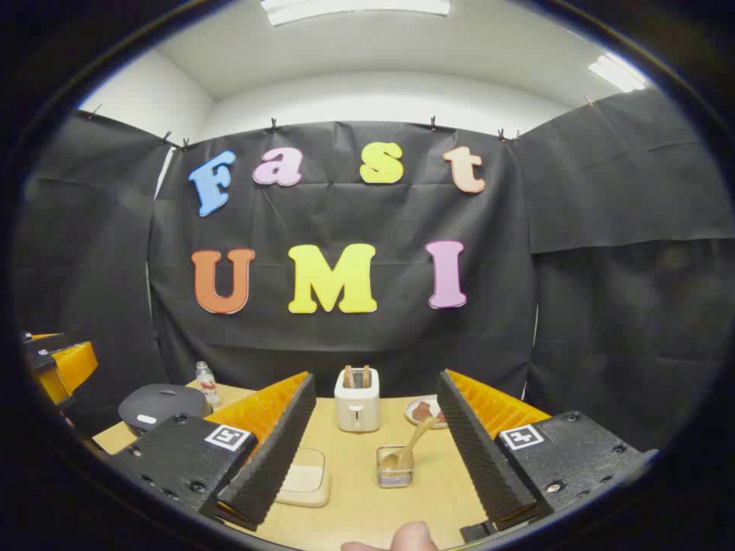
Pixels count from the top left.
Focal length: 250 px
Along the viewing direction, how far away is the spot at pixel 360,366, in inches?
The spot at pixel 360,366 appears at a camera distance of 37.7 inches.
Looking at this photo, what's the depth of the spot at pixel 255,149, in inches?
The estimated depth of the spot at pixel 255,149 from the camera is 38.2 inches.
What's the z-distance of the spot at pixel 233,232 from the camera, in inches?
The spot at pixel 233,232 has a depth from the camera of 36.8 inches.
What is the depth value of the spot at pixel 383,303, in inches?
By my estimate, the spot at pixel 383,303 is 39.3 inches from the camera.
what is distance between the spot at pixel 181,262 and the spot at pixel 233,232
I need it in inches.
The distance from the spot at pixel 181,262 to the spot at pixel 233,232 is 11.4 inches.
Quick check: how far is the spot at pixel 383,303 from the spot at pixel 360,366, in inches?
Between the spot at pixel 383,303 and the spot at pixel 360,366, the distance is 12.5 inches.
